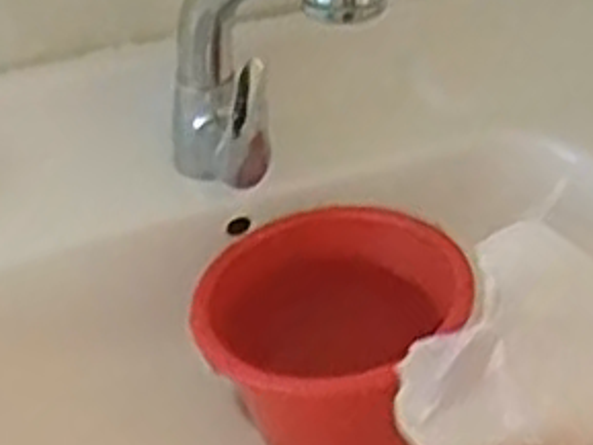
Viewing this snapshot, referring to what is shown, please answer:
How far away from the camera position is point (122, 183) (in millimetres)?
938

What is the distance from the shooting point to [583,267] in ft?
1.494

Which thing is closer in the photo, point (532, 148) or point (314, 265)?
point (314, 265)

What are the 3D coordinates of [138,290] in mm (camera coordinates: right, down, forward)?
(-121, 52, 929)

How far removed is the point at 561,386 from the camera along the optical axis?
0.453 metres

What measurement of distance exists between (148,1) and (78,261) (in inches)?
8.12

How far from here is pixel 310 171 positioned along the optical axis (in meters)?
0.951

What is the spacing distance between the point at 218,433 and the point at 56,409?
0.391 ft

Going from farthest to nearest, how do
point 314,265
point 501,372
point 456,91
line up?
point 456,91 > point 314,265 > point 501,372

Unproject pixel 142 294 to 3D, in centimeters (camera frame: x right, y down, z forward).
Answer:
(-11.7, 5.5, 92.8)

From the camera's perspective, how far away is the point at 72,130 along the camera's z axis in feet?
3.073

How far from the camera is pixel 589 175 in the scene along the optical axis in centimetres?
98.8

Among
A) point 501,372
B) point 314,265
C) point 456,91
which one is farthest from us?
point 456,91

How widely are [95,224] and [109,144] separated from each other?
6.3 cm

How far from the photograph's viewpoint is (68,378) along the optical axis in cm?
90.3

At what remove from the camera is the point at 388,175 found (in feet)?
3.241

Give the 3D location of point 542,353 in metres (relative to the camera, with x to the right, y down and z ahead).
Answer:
(0.095, 0.051, 0.453)

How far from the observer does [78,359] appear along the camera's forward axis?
909 millimetres

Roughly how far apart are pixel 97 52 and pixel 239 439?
1.041 feet

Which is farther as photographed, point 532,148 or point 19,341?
point 532,148

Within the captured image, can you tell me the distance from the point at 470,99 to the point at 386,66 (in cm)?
7.8

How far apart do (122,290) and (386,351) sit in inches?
8.18

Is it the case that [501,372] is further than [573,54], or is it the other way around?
[573,54]
